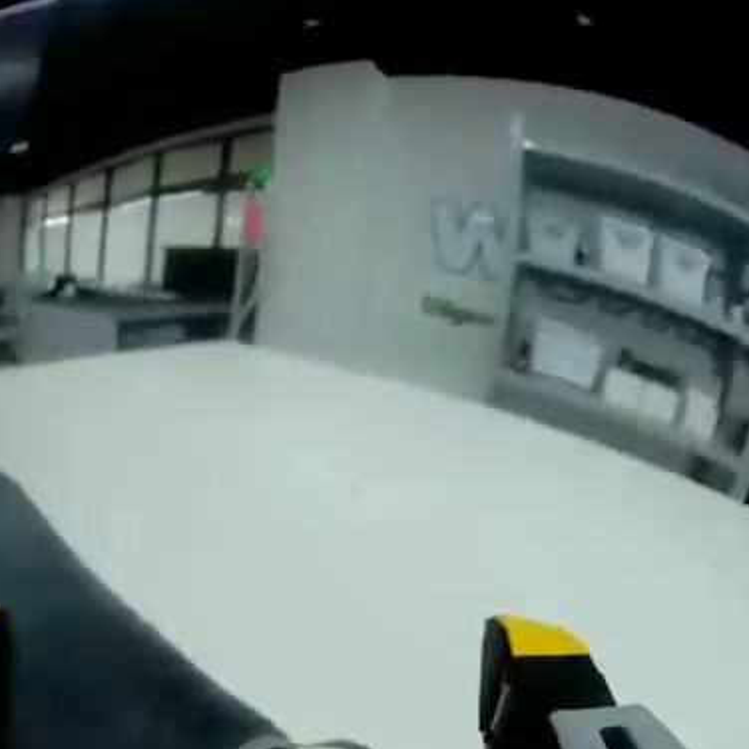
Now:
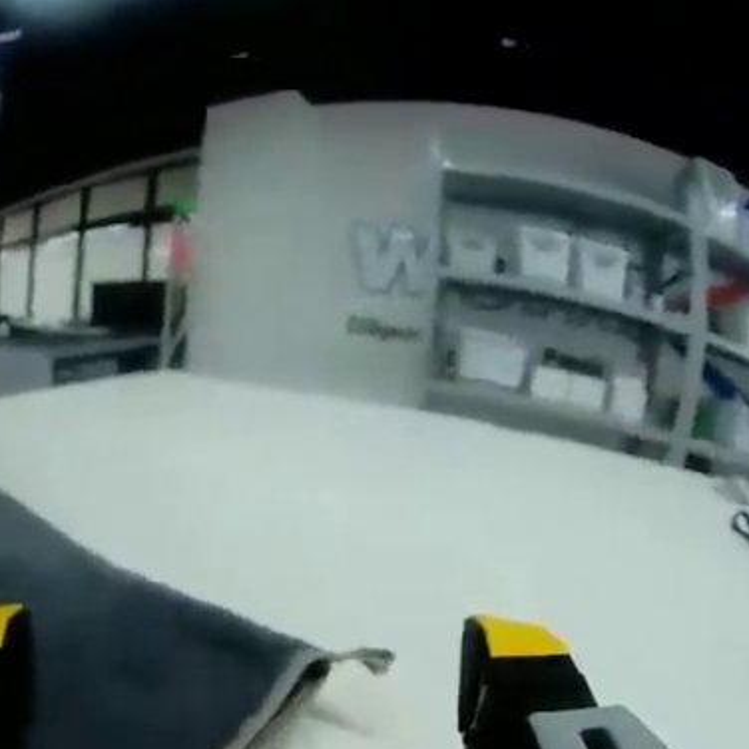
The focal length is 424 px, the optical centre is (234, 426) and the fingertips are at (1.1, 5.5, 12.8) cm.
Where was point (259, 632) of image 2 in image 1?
[225, 700]
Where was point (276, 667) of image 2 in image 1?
[231, 742]
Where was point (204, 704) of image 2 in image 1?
out of view
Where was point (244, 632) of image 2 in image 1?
[213, 690]
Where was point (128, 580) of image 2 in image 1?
[108, 598]
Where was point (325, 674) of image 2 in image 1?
out of view
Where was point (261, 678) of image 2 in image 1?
[216, 746]
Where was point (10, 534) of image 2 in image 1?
[2, 523]
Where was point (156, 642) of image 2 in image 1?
[127, 672]
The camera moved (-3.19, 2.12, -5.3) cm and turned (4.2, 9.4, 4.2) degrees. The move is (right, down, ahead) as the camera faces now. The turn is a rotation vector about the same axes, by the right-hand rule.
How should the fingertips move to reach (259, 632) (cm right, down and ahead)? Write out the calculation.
In image 1: (225, 700)
Lens distortion: too large to triangulate
Depth by eye ≈ 20.2 cm
Right of the camera ≈ 1.3 cm
Down from the camera ≈ 10.7 cm
From the fingertips = (right, down, depth) - fingertips = (1.3, 10.7, 20.2) - (1.1, 5.5, 12.8) = (0.2, 5.2, 7.4) cm
Between the fingers? no
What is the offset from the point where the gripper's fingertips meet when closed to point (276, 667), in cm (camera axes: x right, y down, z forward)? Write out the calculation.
In image 1: (231, 742)
Lens distortion: too large to triangulate
Depth by eye ≈ 18.0 cm
Right of the camera ≈ 2.0 cm
Down from the camera ≈ 11.6 cm
From the fingertips = (right, down, depth) - fingertips = (2.0, 11.6, 18.0) - (1.1, 5.5, 12.8) = (0.9, 6.1, 5.2) cm
Between the fingers? no
